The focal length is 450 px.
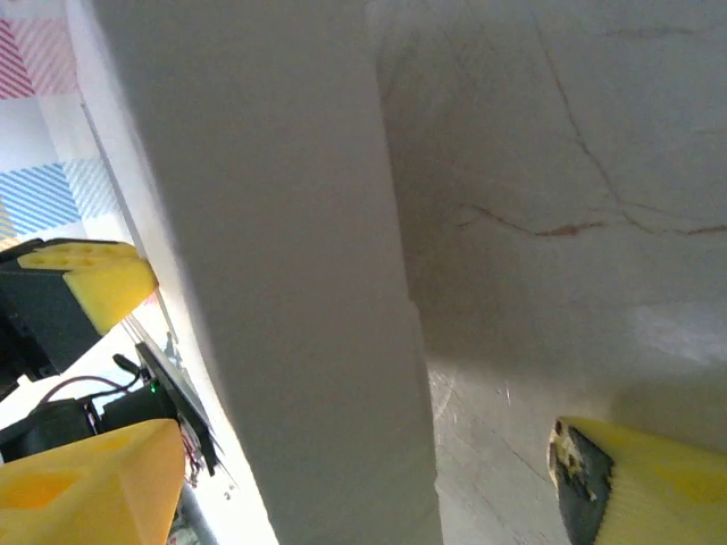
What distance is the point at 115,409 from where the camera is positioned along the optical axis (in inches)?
17.82

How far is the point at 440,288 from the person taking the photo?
109mm

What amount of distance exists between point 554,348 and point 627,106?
0.05 metres

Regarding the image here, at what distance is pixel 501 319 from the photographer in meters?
0.10

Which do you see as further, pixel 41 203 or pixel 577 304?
pixel 41 203

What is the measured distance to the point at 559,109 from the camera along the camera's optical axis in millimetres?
73

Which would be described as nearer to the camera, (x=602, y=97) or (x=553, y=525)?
(x=602, y=97)

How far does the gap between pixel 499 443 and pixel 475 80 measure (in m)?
0.09

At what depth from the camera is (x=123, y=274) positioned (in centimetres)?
21.8

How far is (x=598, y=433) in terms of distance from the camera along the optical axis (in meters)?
0.08

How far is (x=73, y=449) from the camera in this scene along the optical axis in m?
0.08

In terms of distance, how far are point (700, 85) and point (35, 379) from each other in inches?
11.23

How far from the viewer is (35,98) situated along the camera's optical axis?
0.58 meters

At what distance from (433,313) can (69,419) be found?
1.474 ft

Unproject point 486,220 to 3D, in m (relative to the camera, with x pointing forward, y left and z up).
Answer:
(0.092, -0.026, 0.011)

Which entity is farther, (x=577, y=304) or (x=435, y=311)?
(x=435, y=311)

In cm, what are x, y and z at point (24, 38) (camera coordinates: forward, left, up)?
(45.2, 34.1, 24.1)

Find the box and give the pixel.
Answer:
(284, 227)
